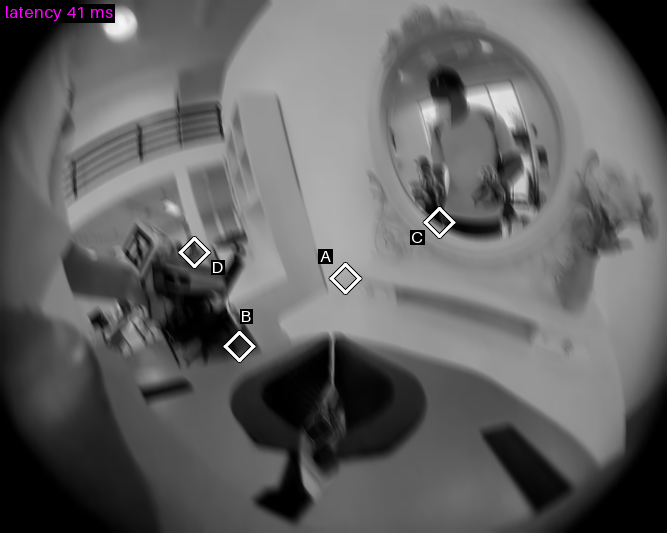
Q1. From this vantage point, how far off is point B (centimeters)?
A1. approximately 143.7 centimetres

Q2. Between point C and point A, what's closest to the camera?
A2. point C

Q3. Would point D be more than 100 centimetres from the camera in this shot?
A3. yep

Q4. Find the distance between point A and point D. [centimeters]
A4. approximately 207.0 centimetres

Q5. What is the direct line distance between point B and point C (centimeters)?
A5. approximately 195.4 centimetres

